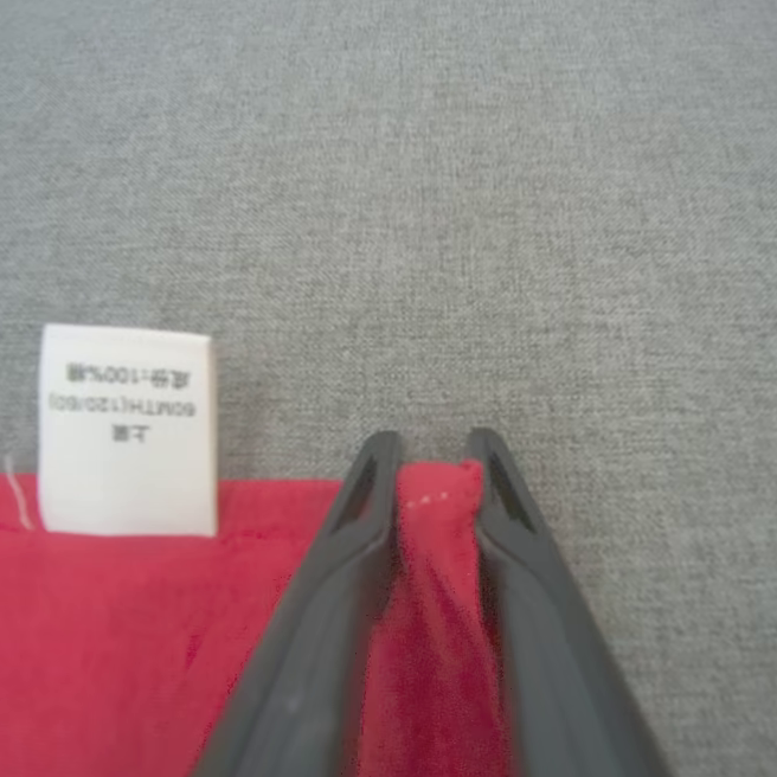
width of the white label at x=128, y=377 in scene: 0.026 m
